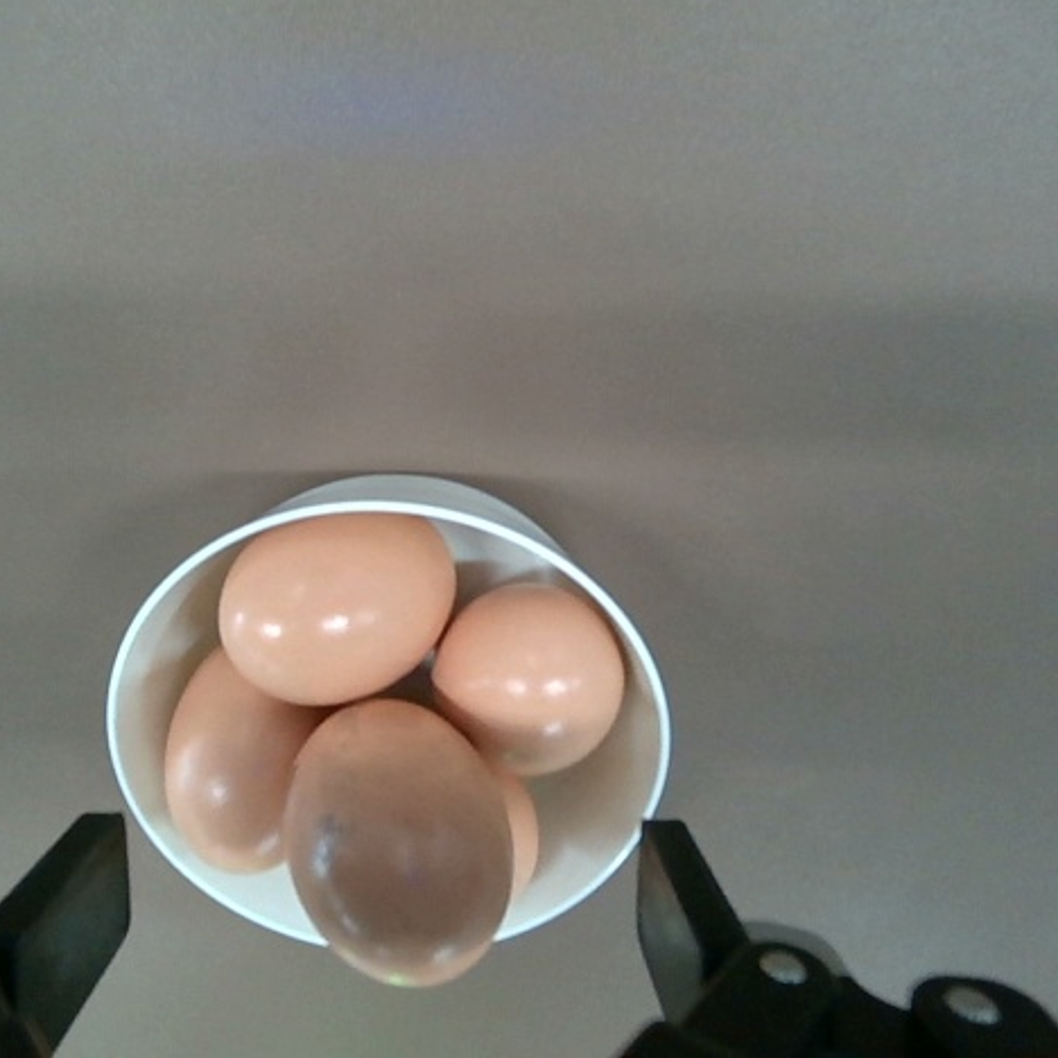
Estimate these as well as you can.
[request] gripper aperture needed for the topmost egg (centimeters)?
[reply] 4.3 centimetres
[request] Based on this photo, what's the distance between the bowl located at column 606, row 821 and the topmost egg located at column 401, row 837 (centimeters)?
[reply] 6.1 centimetres
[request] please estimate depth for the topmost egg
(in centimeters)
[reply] 15.6 centimetres
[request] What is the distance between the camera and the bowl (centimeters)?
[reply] 19.7 centimetres
